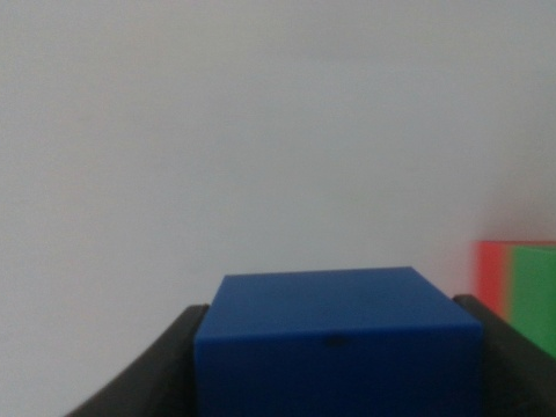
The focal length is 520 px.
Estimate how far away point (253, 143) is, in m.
0.302
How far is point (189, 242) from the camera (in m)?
0.301
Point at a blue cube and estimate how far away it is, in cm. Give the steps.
Pixel: (327, 342)
Edge pixels: (195, 343), (481, 341)
Size in pixels = sqrt((481 - 195)^2 + (343 - 341)^2) = 286 px
Actual size ≈ 5.3 cm
Distance from the camera = focal length * actual size / size in pixels = 520 * 5.3 / 286 = 9.6 cm
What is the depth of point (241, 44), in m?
0.303
